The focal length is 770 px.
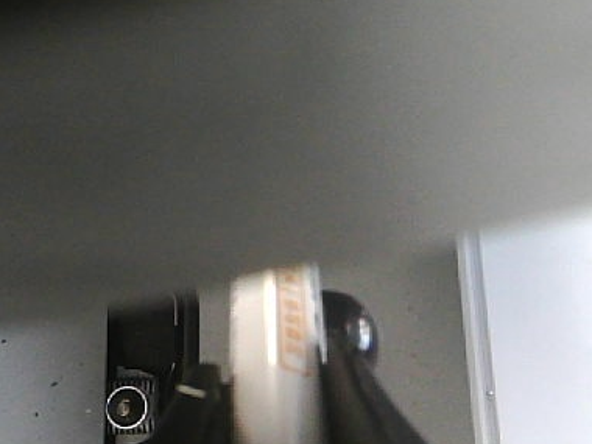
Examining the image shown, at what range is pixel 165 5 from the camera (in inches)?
4.74

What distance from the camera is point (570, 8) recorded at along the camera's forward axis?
13.1 centimetres

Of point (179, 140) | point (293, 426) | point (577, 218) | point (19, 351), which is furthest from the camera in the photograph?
point (19, 351)

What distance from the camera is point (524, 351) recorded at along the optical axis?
1.341 feet

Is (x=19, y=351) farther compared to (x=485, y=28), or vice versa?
(x=19, y=351)

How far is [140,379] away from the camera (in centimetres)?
92.9

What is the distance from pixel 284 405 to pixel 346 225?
0.263 ft

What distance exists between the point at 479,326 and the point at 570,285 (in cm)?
6.5

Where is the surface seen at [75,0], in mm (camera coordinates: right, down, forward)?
(-34, -34, 117)

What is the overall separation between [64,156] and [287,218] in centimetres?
5.3

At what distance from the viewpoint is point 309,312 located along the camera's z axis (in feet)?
0.388

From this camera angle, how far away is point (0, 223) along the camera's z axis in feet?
0.524

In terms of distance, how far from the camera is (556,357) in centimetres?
39.1

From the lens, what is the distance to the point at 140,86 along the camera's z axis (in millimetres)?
133

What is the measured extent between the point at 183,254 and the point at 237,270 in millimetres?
16

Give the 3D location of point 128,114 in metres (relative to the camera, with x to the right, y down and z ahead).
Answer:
(-0.030, -0.020, 0.138)

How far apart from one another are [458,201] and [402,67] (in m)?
0.052

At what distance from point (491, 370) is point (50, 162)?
33.4 centimetres

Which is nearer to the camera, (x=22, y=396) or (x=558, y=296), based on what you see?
(x=558, y=296)

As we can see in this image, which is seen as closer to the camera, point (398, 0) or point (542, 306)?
point (398, 0)

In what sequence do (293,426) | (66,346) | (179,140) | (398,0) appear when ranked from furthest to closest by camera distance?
(66,346)
(179,140)
(398,0)
(293,426)

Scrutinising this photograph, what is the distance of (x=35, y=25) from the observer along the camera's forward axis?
0.393ft

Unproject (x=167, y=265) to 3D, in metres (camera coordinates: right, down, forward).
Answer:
(-0.031, 0.011, 0.184)
